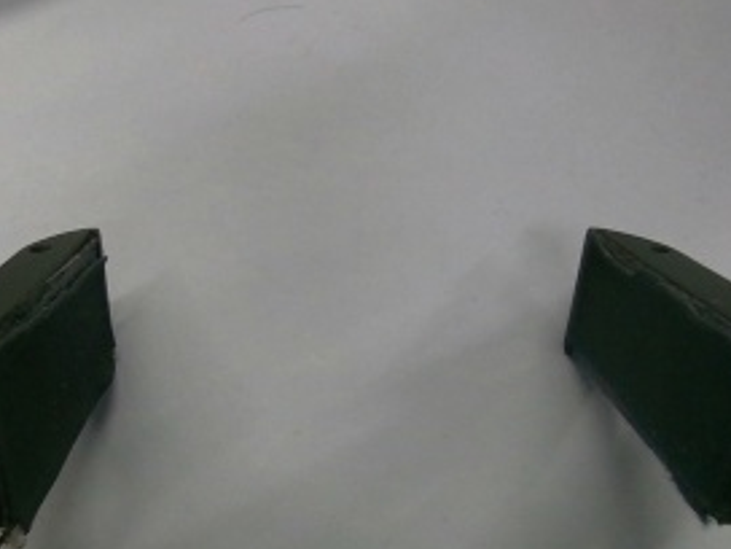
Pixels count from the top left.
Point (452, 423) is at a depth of 10 cm.
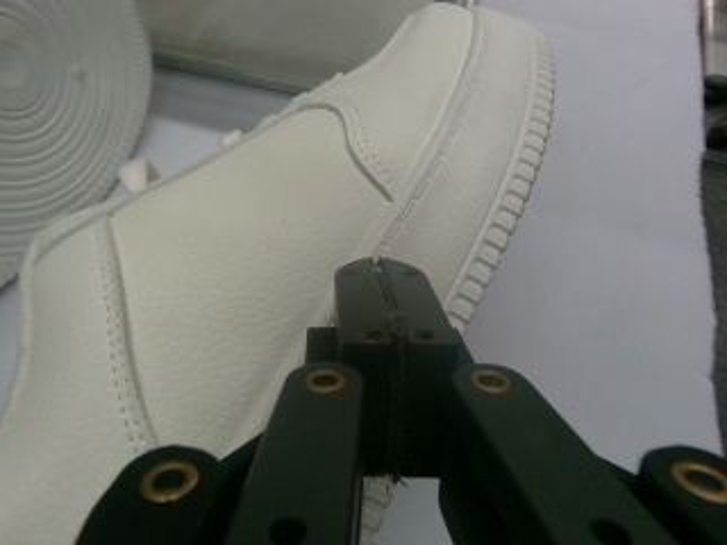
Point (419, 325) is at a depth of 8 cm.
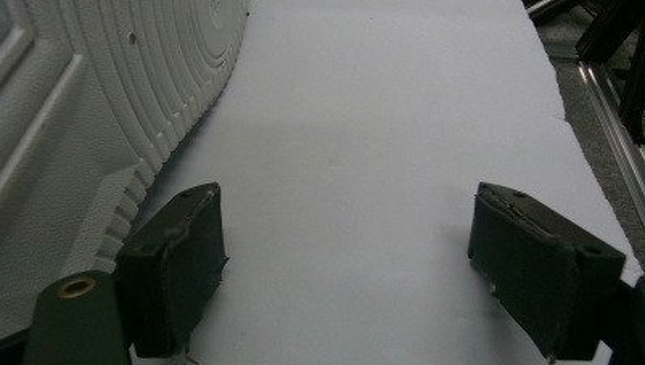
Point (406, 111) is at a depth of 14 cm.
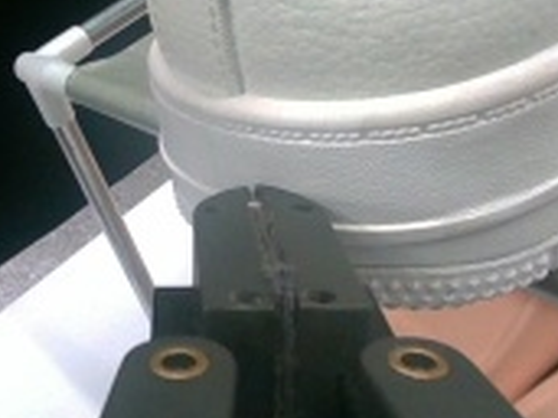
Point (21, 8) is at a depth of 110 cm.
